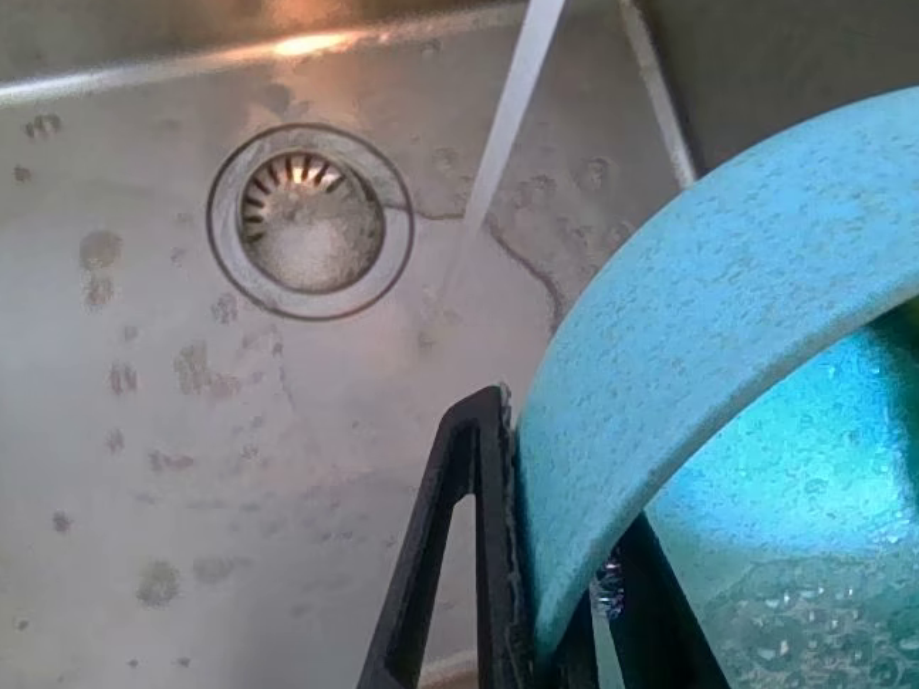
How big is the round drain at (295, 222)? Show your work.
Physical span ≈ 11.3 cm
Edge pixels: (208, 222), (411, 222)
Span in the image = 411 − 208 = 203 px
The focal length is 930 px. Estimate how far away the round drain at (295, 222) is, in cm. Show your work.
Depth = focal length × physical span / span in the image = 930 × 11.3 / 203 = 51.8 cm
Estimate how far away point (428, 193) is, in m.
0.532
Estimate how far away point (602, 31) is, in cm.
56.7
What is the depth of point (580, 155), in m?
0.554
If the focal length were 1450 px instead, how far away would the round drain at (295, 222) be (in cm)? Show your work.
Depth = focal length × physical span / span in the image = 1450 × 11.3 / 203 = 80.7 cm
